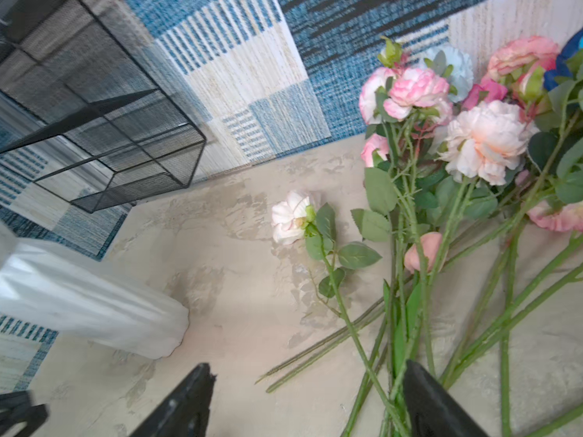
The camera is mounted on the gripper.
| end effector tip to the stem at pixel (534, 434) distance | 21.2 centimetres. |
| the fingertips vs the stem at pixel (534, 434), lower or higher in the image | Higher. |
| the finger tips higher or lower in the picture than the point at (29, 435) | Higher. |
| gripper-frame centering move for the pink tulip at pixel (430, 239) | 12.2 centimetres to the right, then 3.5 centimetres down. |
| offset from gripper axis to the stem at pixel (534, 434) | 16.7 centimetres to the right, then 12.3 centimetres down. |
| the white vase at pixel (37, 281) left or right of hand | Left. |
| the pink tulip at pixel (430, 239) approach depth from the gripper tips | 16.2 centimetres. |
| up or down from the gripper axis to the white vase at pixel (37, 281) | Down. |
